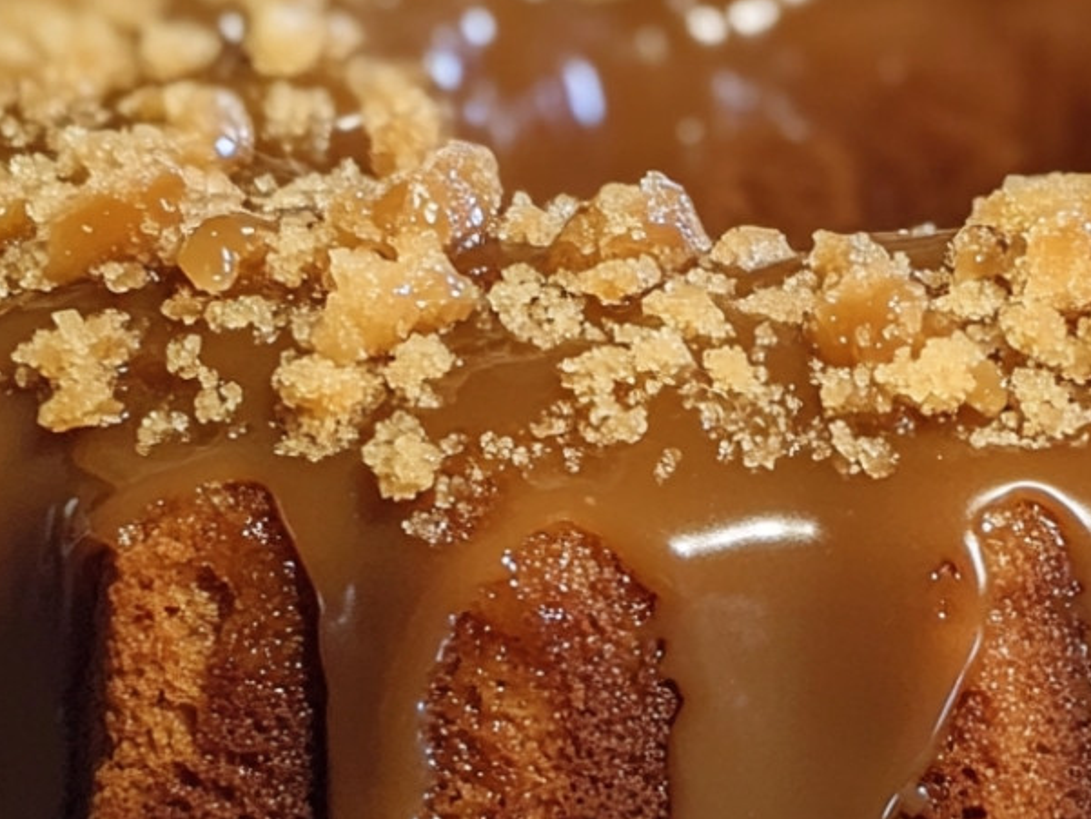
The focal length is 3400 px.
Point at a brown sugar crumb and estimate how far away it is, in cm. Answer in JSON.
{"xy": [78, 367], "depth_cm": 32.8}
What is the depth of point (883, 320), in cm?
32.1
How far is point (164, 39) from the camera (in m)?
0.41
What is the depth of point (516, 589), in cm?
31.3
